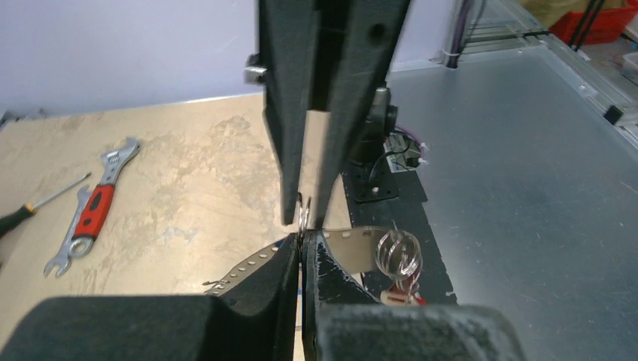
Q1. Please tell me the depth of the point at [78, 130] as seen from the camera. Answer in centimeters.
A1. 68.0 cm

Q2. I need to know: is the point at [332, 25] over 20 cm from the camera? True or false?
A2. False

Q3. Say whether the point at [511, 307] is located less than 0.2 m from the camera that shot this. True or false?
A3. False

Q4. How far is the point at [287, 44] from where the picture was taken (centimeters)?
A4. 12.4 cm

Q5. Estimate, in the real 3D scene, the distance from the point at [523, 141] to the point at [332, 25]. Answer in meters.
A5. 0.575 m

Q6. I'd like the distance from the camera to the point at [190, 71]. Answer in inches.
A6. 28.5 in

